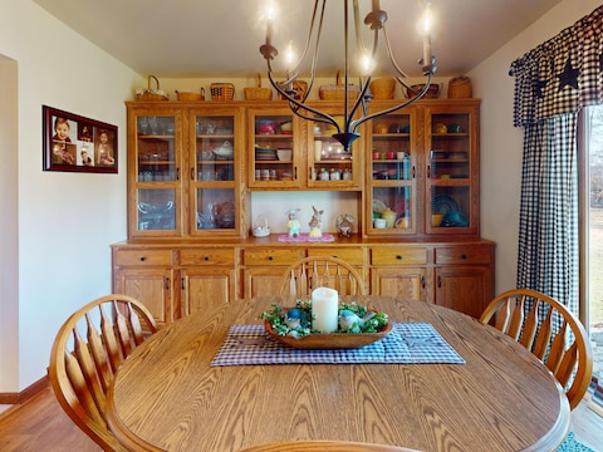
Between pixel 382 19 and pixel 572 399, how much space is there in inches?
48.8

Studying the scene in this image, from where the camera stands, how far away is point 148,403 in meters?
0.89

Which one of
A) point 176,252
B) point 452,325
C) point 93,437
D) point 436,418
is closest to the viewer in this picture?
point 436,418

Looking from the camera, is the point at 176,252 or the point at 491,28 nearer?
the point at 491,28

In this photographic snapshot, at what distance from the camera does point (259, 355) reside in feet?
3.75

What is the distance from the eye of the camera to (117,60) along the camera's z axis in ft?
10.1

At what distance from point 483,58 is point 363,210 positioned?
160cm

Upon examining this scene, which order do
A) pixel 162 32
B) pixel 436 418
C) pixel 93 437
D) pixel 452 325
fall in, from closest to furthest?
pixel 436 418, pixel 93 437, pixel 452 325, pixel 162 32

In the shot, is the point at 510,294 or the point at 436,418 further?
the point at 510,294

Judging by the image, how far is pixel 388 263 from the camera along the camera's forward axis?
2943mm

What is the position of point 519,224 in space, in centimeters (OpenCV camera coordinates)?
(154, -1, 250)

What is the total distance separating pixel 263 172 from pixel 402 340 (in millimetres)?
2258

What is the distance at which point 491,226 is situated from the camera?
298 centimetres

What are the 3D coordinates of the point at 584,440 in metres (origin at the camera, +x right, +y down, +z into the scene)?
(1.38, 1.04, 1.72)

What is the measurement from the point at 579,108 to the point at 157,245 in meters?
3.00

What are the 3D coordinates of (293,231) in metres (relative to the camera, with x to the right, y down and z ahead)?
(-0.07, 0.05, 3.20)

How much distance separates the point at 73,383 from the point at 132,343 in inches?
21.6

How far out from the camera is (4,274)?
2159 mm

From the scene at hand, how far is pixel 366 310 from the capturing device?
4.52ft

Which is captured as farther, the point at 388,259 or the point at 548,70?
the point at 388,259

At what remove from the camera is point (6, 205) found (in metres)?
2.14

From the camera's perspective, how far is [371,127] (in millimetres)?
3171

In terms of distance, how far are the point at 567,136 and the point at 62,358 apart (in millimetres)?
2572
